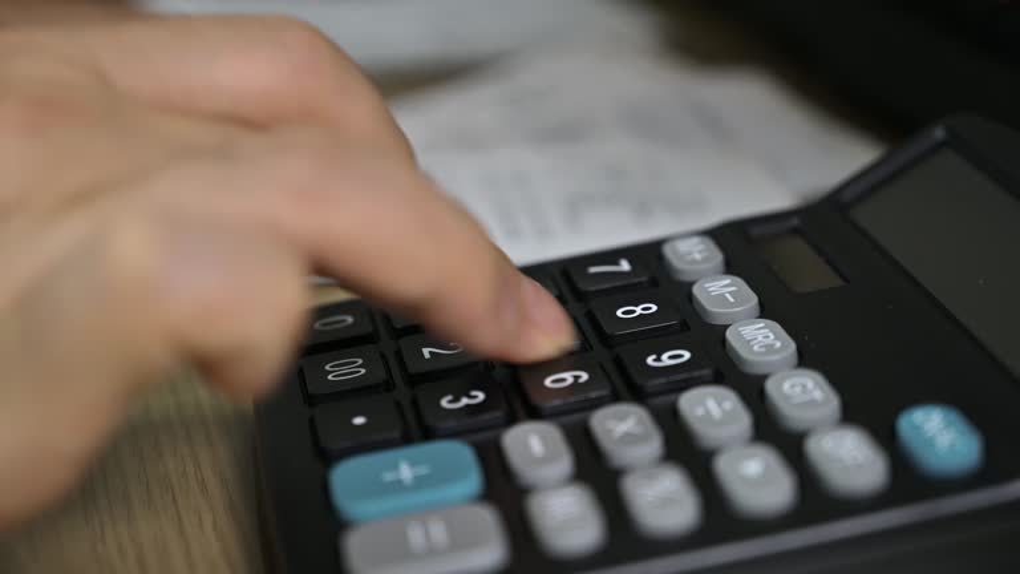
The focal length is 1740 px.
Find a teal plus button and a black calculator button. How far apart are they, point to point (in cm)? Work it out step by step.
Teal plus button: at (405, 480), depth ≈ 24.1 cm
Black calculator button: at (666, 364), depth ≈ 26.2 cm
Difference in the image plane ≈ 4.1 cm
Depth difference = 26.2 - 24.1 = 2.1 cm
Total distance = √(difference in the image plane² + depth difference²) = √(4.1² + 2.1²) = 4.6 cm
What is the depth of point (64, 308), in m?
0.212
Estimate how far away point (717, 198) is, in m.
0.343
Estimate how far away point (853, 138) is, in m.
0.373
